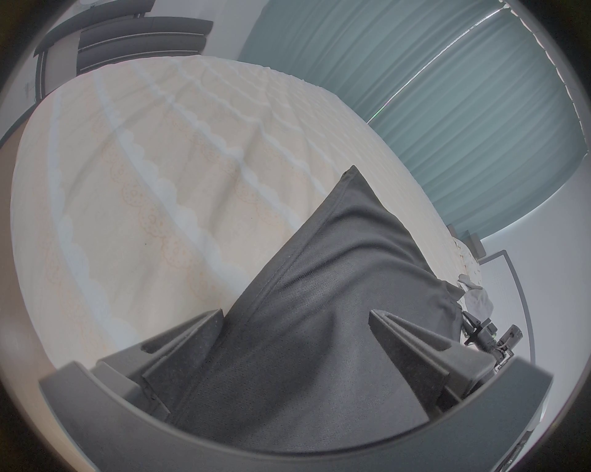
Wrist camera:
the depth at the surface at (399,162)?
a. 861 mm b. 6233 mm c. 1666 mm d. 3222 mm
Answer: a
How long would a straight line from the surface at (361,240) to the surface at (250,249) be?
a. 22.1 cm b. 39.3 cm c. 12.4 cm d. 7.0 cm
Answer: c
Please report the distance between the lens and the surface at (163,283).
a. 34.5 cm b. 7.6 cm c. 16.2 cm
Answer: b
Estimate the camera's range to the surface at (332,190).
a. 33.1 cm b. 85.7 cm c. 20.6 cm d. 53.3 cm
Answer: c
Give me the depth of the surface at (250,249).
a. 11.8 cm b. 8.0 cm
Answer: a
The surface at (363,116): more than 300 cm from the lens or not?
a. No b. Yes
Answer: a
